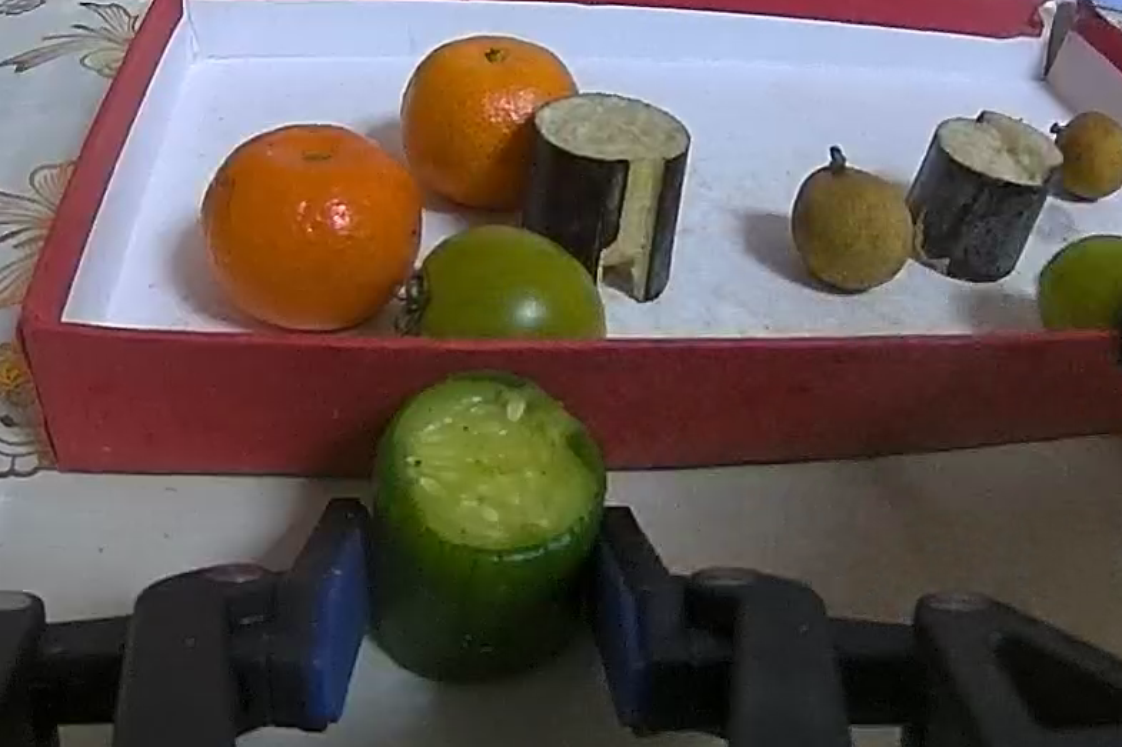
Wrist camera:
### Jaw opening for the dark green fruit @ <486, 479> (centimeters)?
I'd put it at 2.9 cm.

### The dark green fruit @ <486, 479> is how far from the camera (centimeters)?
Estimated at 13.9 cm.

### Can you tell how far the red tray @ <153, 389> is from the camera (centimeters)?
16.4 cm from the camera.

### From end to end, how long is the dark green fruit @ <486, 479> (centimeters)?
4.4 cm.

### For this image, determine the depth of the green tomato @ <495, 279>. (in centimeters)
Around 18.2 cm.

